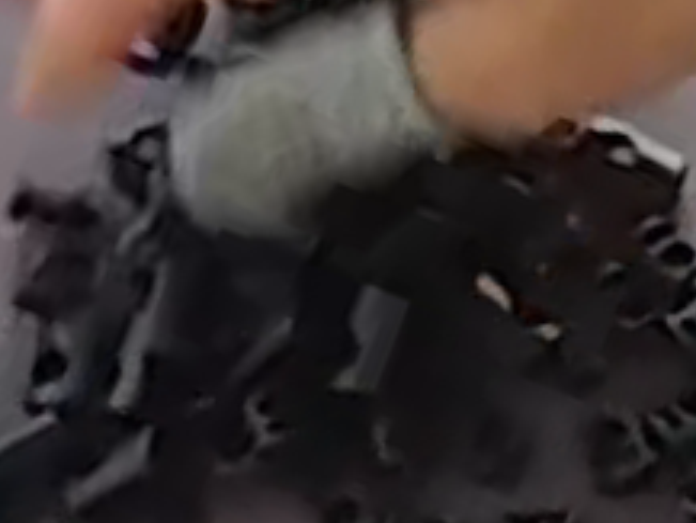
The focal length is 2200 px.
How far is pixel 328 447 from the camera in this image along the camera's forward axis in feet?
1.259

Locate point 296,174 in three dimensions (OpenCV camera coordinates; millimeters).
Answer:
(-8, -14, 354)

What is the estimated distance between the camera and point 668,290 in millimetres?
389

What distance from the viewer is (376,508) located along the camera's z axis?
0.383m

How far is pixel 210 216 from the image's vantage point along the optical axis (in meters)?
0.356

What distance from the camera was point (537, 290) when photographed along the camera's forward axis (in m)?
0.390

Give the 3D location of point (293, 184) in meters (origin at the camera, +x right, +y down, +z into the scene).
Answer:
(-0.008, -0.012, 0.354)

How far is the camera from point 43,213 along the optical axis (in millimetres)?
408

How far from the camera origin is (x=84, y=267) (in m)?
0.403

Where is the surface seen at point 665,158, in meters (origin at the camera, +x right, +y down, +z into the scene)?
(0.058, -0.019, 0.400)

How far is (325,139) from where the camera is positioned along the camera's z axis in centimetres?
35.1

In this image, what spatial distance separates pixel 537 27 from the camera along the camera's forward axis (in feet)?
1.078

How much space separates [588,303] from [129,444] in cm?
8.3
